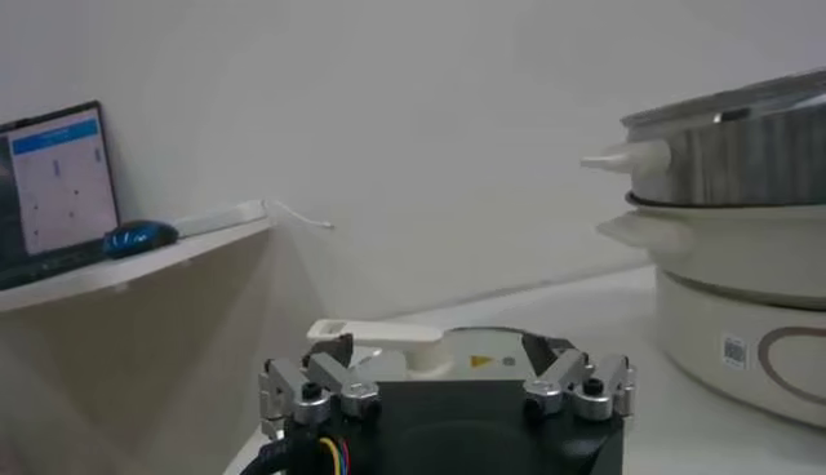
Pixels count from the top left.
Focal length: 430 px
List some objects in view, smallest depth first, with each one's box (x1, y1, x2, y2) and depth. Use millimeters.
1. stainless steel steamer pot: [582, 70, 826, 207], 242 mm
2. white electric cooker: [582, 70, 826, 427], 263 mm
3. blue computer mouse: [103, 221, 179, 259], 469 mm
4. white power strip: [173, 200, 267, 237], 624 mm
5. black laptop: [0, 102, 119, 289], 687 mm

